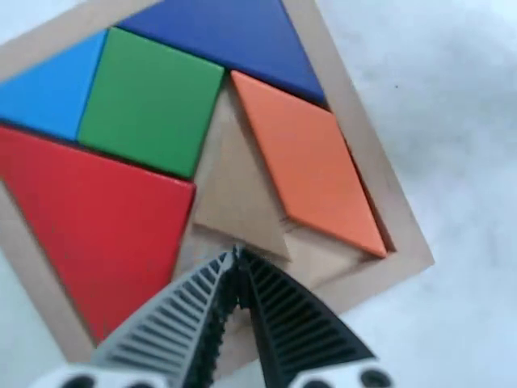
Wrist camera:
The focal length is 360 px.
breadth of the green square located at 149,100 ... 37mm
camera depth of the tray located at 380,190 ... 121mm
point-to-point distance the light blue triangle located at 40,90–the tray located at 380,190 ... 111mm
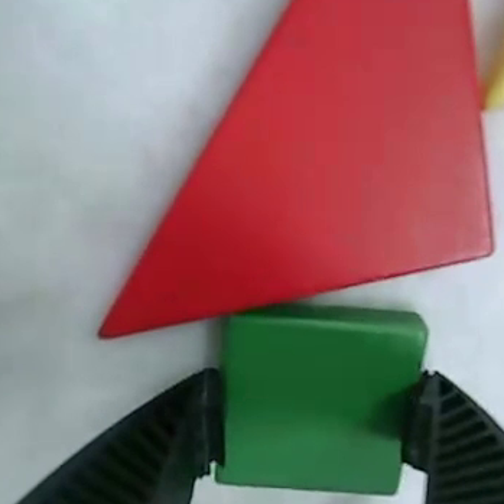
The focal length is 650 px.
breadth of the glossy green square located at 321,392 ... 33mm
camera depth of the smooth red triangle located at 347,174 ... 103mm
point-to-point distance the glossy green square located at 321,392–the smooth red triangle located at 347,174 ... 39mm
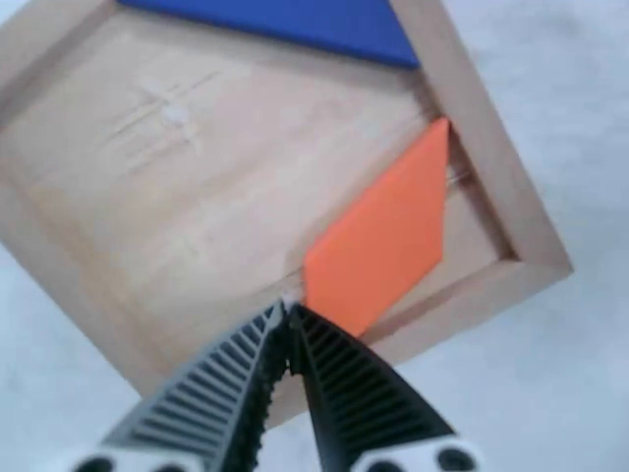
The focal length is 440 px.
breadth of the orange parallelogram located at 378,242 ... 28mm
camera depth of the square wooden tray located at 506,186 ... 111mm
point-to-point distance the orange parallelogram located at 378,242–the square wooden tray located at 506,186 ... 34mm
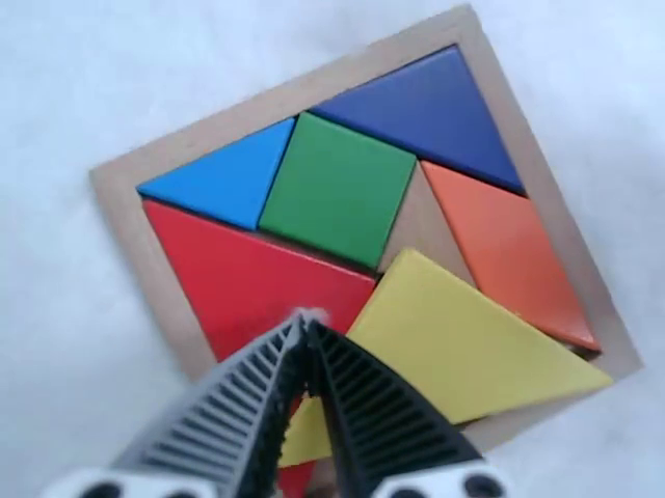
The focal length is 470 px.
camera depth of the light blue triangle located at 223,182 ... 129mm
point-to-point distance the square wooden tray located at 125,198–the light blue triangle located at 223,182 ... 28mm
